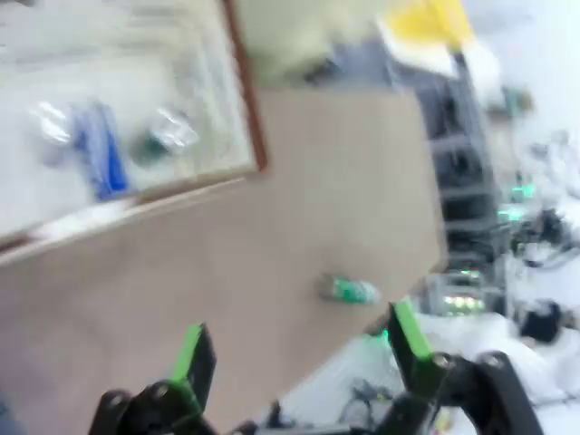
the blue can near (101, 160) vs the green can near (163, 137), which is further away the green can
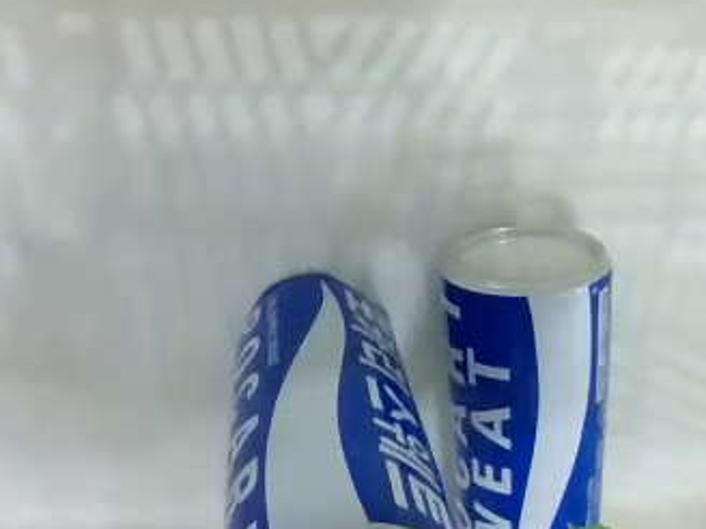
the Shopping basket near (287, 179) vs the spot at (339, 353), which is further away the Shopping basket near (287, 179)
